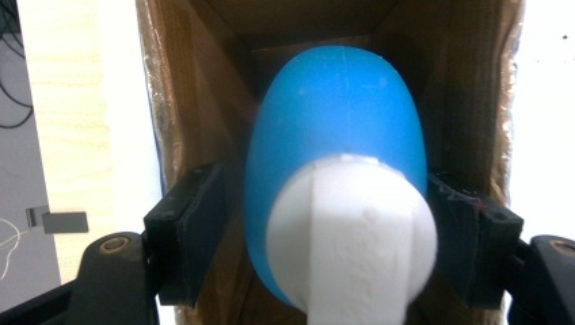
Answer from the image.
Does the surface at (x=529, y=264) appear deeper in the image than the surface at (x=529, y=33)?
no

